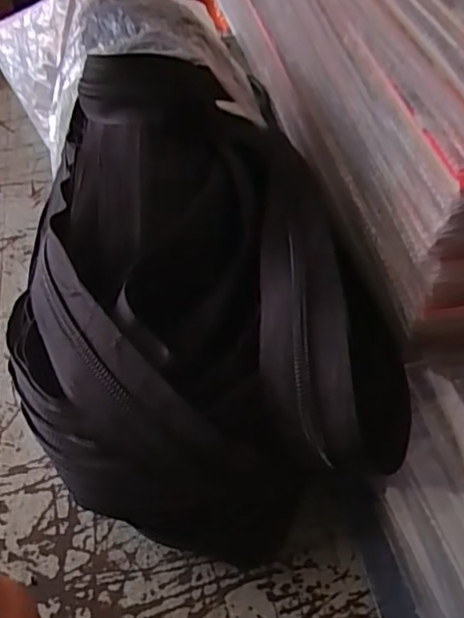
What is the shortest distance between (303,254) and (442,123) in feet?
0.272

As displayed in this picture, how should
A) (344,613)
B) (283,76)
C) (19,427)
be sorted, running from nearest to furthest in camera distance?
(344,613)
(19,427)
(283,76)

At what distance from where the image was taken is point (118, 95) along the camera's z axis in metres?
0.281

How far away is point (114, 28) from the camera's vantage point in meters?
0.358

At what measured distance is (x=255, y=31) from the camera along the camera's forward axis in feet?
1.823

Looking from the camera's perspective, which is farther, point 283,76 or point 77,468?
point 283,76

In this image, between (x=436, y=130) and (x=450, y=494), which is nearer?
(x=450, y=494)

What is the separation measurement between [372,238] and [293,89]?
7.06 inches

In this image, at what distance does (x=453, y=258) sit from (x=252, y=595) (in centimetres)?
17.7

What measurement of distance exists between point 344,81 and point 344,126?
2.5cm

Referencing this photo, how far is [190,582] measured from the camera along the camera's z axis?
0.868 ft

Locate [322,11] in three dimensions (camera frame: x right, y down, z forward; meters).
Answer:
(0.050, -0.166, 0.365)

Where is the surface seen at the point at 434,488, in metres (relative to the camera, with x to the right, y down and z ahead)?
(0.083, 0.076, 0.245)

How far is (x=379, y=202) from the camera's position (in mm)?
323

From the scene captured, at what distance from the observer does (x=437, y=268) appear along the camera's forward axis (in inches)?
10.95

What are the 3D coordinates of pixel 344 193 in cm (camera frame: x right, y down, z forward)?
(6.6, -6.6, 37.0)

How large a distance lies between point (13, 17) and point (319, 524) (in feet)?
1.430

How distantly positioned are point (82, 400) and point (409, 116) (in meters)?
0.194

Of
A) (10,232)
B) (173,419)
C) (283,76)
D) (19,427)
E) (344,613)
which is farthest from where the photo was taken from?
(283,76)

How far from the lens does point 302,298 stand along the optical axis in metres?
0.235

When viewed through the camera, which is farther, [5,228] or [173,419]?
[5,228]

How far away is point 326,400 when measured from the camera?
208mm

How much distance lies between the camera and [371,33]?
1.071 feet
